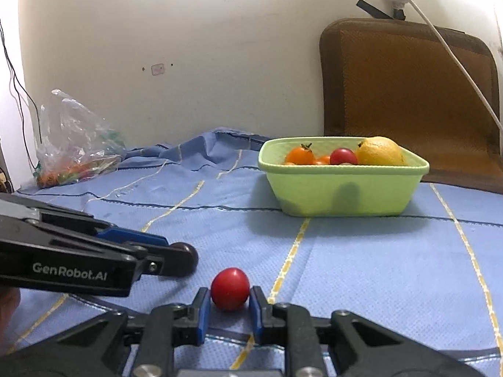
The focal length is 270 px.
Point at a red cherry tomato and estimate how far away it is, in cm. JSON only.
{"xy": [230, 289], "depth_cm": 13.5}
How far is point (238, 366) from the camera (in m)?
0.125
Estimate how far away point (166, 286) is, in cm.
18.5
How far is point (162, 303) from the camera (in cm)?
17.1
